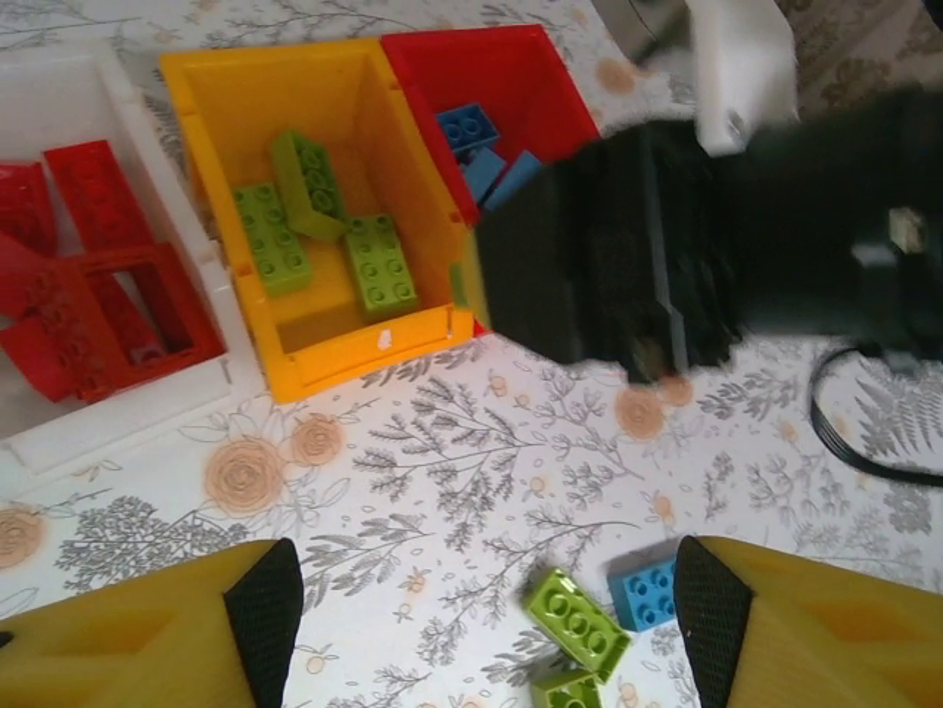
Trimming the picture strip by strip from its top, does the red bricks seen at (89, 295) survive longer than the blue bricks seen at (469, 130)?
yes
Using column numbers that increase to the right, is the column of the blue bricks seen at (469, 130) the smaller number compared with the red bricks seen at (89, 295)?
no
Which side of the frame, right or left, would you cut away to lose the blue bricks seen at (469, 130) while keeping the red bricks seen at (89, 295)?
right
When handing tools across in bottom-to-top image order, which of the blue bricks seen at (469, 130) or the red bricks seen at (89, 295) passes over first?
the red bricks
